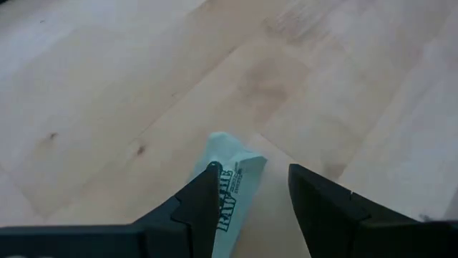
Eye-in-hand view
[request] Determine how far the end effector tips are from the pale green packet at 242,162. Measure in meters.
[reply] 0.007 m.
